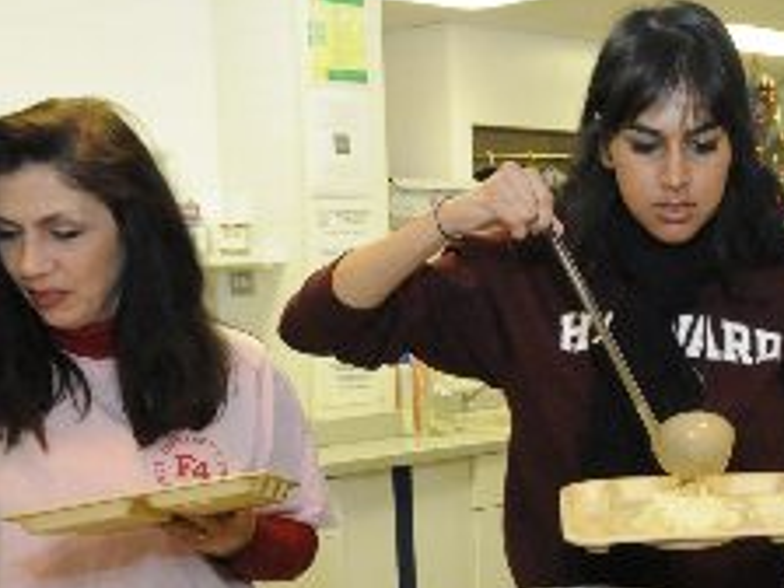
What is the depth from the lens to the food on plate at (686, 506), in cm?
144.8
